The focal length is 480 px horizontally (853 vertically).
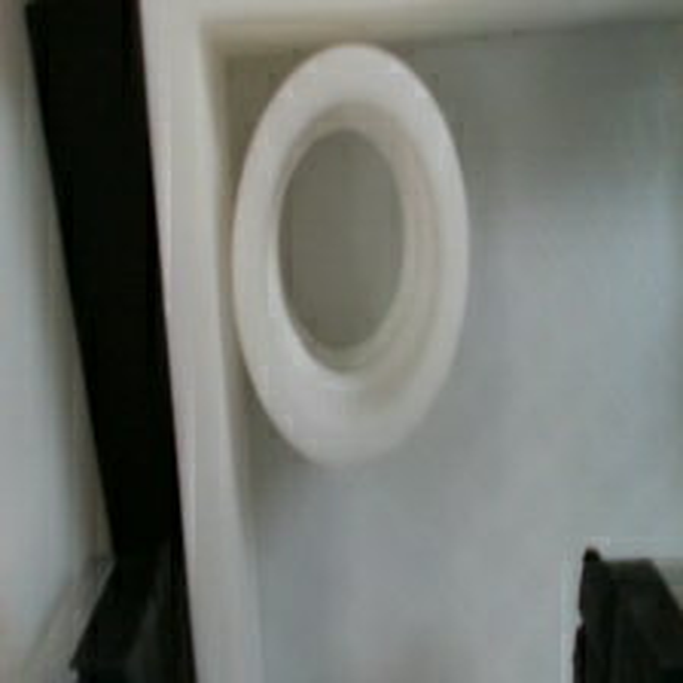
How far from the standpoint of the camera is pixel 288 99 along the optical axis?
0.07 meters

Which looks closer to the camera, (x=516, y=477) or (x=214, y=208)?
(x=214, y=208)

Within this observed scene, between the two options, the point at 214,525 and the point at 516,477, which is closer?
the point at 214,525

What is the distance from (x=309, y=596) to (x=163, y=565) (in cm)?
3.4

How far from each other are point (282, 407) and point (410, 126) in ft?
0.10

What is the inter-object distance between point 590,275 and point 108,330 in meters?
0.10

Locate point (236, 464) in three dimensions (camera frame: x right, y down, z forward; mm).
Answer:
(-20, 13, 86)

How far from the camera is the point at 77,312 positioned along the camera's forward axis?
92mm

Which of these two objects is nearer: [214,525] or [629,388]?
[214,525]

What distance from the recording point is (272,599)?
0.338 ft

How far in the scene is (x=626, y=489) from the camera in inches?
4.30

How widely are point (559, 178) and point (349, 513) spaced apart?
58 mm

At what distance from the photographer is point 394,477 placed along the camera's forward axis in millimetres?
103

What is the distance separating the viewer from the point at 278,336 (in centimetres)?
7.9

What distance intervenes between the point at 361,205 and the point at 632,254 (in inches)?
2.29

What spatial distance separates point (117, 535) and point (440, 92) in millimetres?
75

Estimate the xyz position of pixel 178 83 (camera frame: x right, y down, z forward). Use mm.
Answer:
(-25, -21, 71)

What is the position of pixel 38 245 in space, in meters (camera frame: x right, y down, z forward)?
(-0.058, -0.010, 0.090)

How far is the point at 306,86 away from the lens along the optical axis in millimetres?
71

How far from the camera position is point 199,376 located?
7.5 cm

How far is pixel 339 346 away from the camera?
97 millimetres
